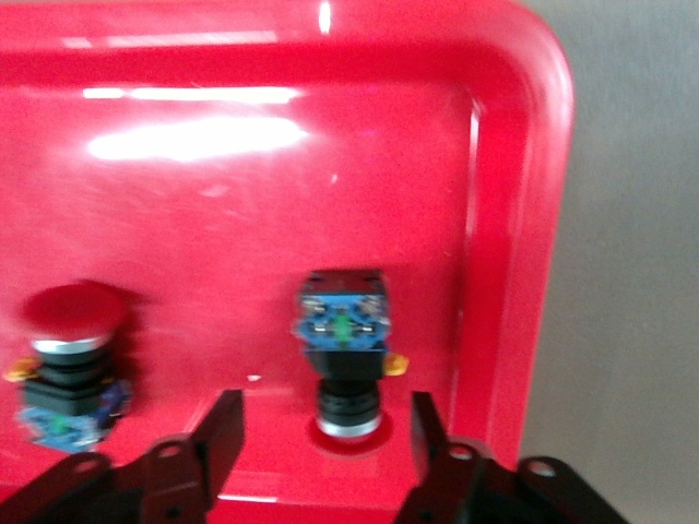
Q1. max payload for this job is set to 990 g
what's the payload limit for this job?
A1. 990 g

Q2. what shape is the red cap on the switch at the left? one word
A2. round

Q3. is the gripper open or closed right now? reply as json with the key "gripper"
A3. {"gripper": "open"}

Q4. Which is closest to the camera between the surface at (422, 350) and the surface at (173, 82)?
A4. The surface at (173, 82).

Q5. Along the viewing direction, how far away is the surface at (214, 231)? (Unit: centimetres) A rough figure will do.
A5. About 18 cm.

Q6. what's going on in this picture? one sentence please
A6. an open black gripper is over a shiny red tray holding two push-button switches with blue parts, with a plain grey surface off to the right.

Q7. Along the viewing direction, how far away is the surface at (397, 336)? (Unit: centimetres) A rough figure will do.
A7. About 19 cm.

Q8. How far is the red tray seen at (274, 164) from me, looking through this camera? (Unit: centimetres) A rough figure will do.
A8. About 17 cm.

